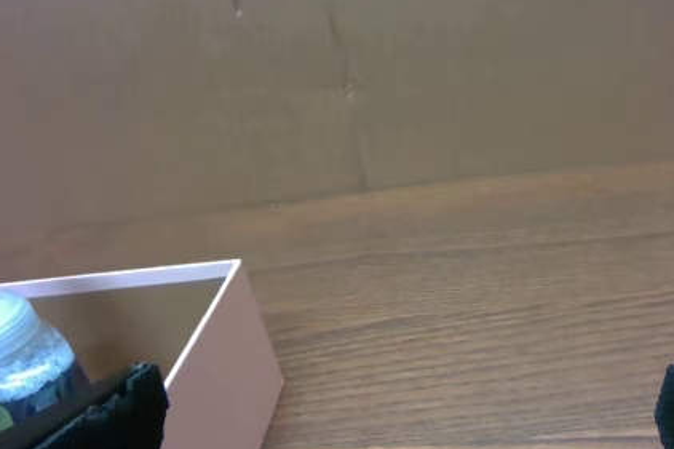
What is the fingertip distance to the box at pixel (x=170, y=317), in millimetres? Tell me briefly.
Approximately 297mm.
